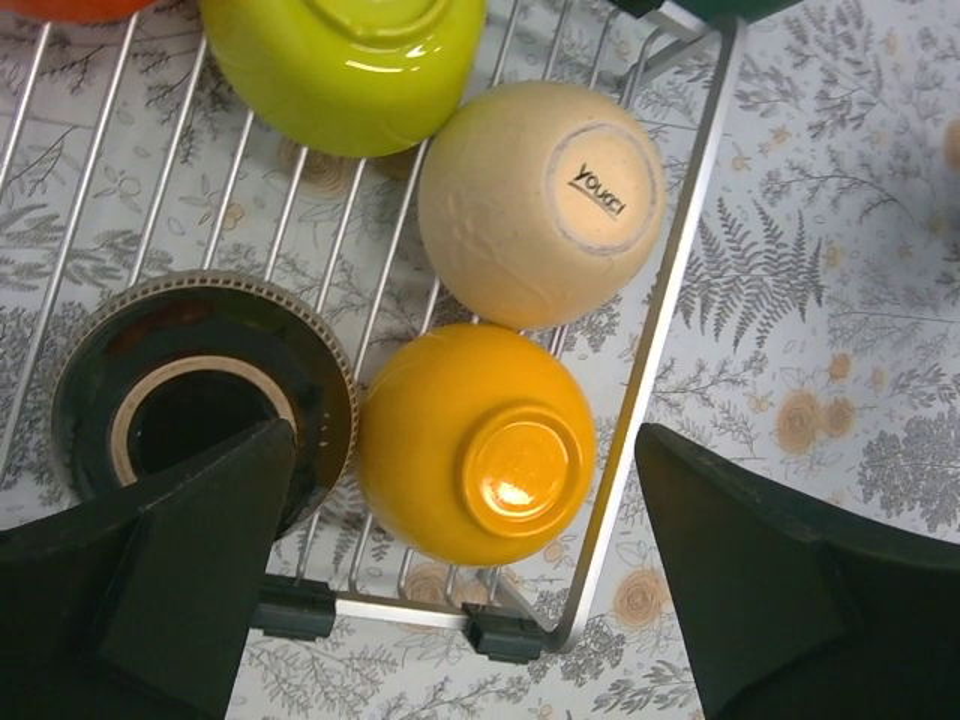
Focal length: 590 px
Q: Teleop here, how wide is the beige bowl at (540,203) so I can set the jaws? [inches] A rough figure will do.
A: Side to side, the width of the beige bowl at (540,203) is about 4in.
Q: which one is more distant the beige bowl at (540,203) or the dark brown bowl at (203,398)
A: From the camera's viewpoint, the farther of the beige bowl at (540,203) and the dark brown bowl at (203,398) is the beige bowl.
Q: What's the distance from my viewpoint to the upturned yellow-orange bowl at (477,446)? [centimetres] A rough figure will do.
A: The upturned yellow-orange bowl at (477,446) is at a depth of 22cm.
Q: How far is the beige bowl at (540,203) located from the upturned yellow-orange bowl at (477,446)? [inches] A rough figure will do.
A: The upturned yellow-orange bowl at (477,446) lies at a distance from the beige bowl at (540,203) of about 4in.
